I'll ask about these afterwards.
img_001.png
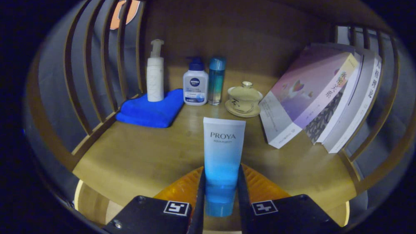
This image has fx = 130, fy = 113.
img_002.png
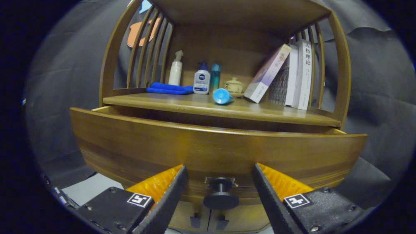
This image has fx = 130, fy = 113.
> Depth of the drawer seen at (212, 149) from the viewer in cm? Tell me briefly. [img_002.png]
Estimated at 13.5 cm.
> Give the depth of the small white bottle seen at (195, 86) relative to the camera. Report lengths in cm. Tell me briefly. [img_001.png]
Somewhere near 30.9 cm.
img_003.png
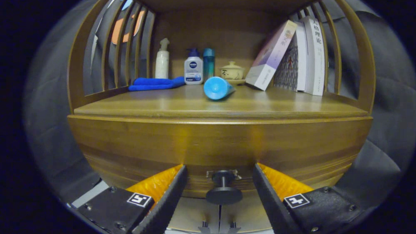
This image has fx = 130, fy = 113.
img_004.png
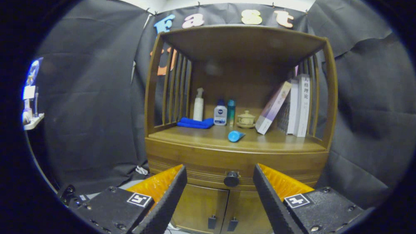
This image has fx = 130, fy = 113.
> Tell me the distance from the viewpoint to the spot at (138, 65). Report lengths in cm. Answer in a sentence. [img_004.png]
It's 101.7 cm away.
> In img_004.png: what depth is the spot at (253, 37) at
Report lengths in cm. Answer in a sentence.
I'd estimate 34.5 cm.
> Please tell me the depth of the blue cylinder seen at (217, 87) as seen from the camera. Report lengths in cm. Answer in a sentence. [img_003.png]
That's 15.8 cm.
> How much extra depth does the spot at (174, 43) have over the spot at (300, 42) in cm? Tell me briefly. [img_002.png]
Something like 20.5 cm.
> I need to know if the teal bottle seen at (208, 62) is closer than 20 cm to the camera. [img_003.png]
no
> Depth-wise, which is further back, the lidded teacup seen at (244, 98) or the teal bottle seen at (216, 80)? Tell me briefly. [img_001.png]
Probably the teal bottle.
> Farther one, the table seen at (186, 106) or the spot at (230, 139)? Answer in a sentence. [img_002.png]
The table seen at (186, 106) lies farther out.
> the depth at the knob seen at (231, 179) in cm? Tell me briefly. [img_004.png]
Looks like 27.1 cm.
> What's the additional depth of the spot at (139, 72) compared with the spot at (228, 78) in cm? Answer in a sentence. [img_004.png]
The spot at (139, 72) is 38.6 cm farther back.
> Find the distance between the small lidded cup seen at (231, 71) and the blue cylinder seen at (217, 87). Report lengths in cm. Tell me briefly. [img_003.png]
Around 23.2 cm, point to point.
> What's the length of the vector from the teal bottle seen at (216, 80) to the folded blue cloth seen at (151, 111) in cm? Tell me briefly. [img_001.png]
Best guess: 17.1 cm.
